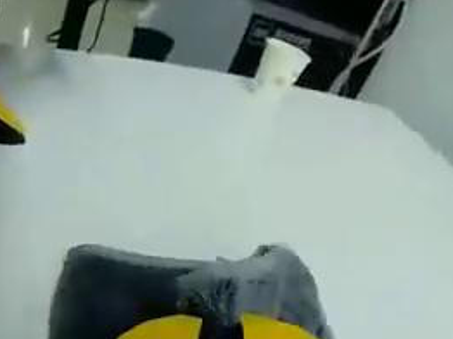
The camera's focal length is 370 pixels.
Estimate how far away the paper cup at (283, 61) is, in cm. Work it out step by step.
Actual size ≈ 7.8 cm
Edges: (274, 92), (289, 44)
Size in the image = √((289 − 274)² + (92 − 44)²) = 50 px
Distance = focal length × actual size / size in the image = 370 × 7.8 / 50 = 57.7 cm
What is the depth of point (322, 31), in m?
2.252
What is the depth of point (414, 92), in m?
2.268
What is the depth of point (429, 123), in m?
2.201
